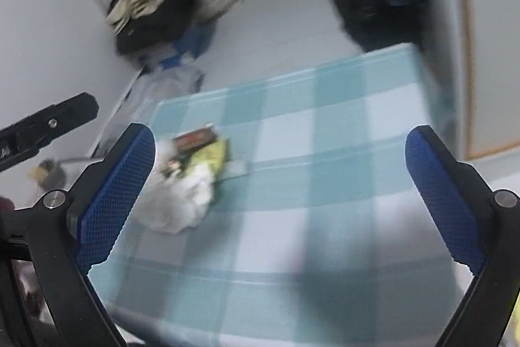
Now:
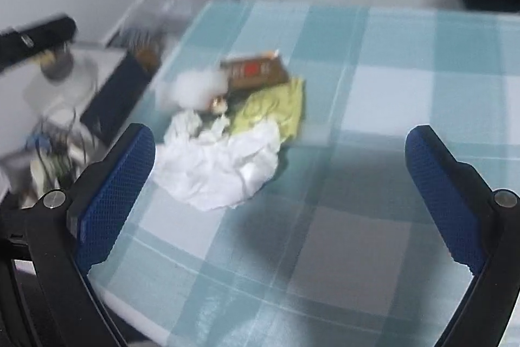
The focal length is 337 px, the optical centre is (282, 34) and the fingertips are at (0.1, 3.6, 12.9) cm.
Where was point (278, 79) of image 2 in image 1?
[210, 139]
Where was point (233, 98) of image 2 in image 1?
[183, 158]
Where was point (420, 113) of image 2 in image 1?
[307, 139]
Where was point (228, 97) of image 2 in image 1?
[179, 159]
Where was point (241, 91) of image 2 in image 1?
[187, 153]
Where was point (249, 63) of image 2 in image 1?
[190, 134]
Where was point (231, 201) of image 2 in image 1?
[190, 222]
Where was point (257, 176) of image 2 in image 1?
[203, 200]
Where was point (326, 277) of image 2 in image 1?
[257, 255]
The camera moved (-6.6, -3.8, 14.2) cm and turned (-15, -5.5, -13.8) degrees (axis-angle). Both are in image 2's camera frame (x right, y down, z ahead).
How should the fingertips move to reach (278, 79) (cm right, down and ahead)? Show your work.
In image 1: (210, 139)
Lens distortion: too large to triangulate
Depth by eye ≈ 30.2 cm
Right of the camera = (x - centre x) × depth / focal length = (278 - 282) × 30.2 / 337 = -0.4 cm
Down from the camera = (y - centre y) × depth / focal length = (79 - 34) × 30.2 / 337 = 4.0 cm
From the fingertips = (right, down, depth) - fingertips = (-0.4, 4.0, 30.2) - (0.1, 3.6, 12.9) = (-0.5, 0.4, 17.3) cm
Between the fingers? no
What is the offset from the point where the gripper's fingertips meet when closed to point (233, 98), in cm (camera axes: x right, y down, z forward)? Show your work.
In image 1: (183, 158)
Lens distortion: too large to triangulate
Depth by eye ≈ 30.0 cm
Right of the camera = (x - centre x) × depth / focal length = (233 - 282) × 30.0 / 337 = -4.4 cm
Down from the camera = (y - centre y) × depth / focal length = (98 - 34) × 30.0 / 337 = 5.7 cm
From the fingertips = (right, down, depth) - fingertips = (-4.4, 5.7, 30.0) - (0.1, 3.6, 12.9) = (-4.5, 2.1, 17.1) cm
Between the fingers? no
